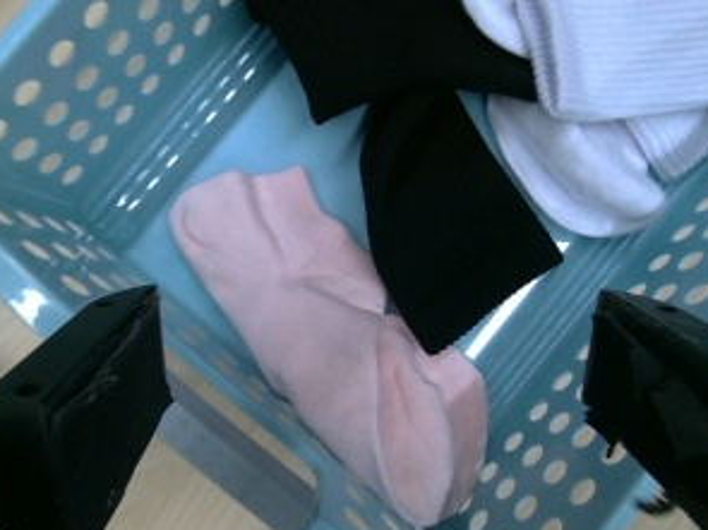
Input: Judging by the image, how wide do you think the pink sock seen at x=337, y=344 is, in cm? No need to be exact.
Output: 5 centimetres.
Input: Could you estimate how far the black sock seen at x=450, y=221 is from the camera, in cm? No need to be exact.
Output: 21 centimetres.
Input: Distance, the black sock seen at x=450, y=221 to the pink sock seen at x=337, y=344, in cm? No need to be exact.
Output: 7 centimetres.
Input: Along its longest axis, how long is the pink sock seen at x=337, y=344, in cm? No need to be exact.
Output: 16 centimetres.
